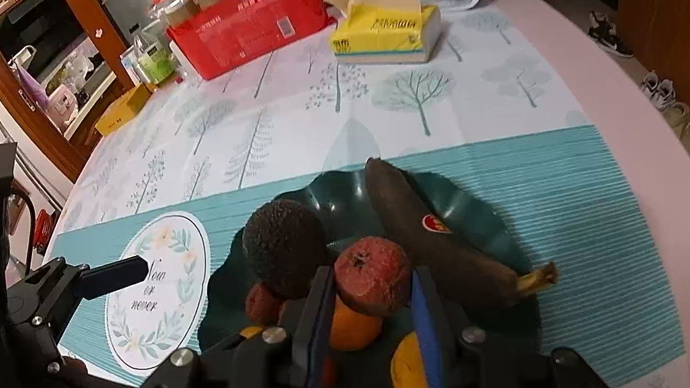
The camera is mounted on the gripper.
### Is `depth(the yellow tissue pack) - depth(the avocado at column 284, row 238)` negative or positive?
Positive.

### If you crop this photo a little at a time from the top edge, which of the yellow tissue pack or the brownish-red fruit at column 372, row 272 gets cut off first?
The yellow tissue pack.

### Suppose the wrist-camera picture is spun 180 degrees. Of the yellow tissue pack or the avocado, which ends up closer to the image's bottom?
The yellow tissue pack.

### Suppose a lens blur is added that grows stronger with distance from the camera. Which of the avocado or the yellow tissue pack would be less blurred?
The avocado.

